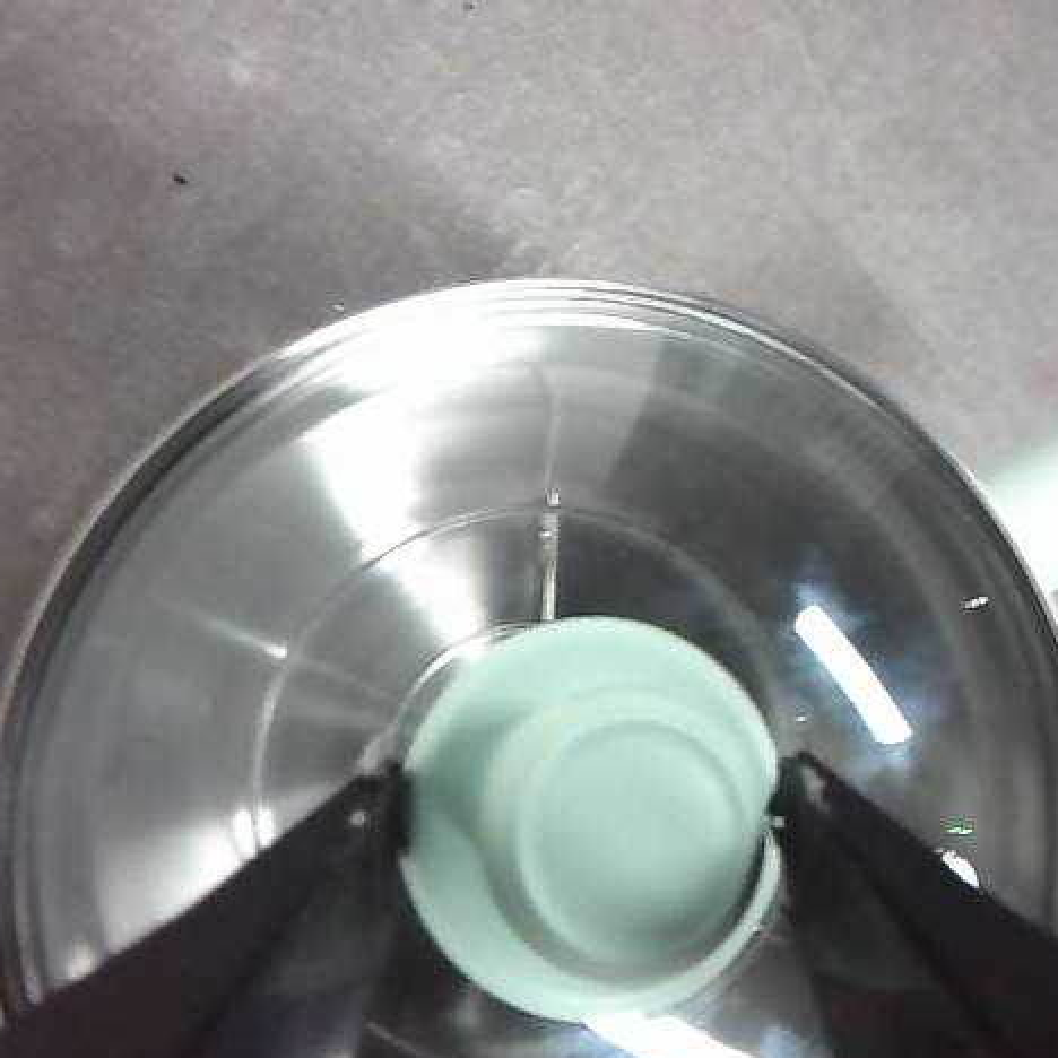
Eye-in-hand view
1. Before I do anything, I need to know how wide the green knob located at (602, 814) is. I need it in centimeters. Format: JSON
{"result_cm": 4.2}
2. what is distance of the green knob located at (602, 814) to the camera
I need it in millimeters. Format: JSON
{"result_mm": 106}
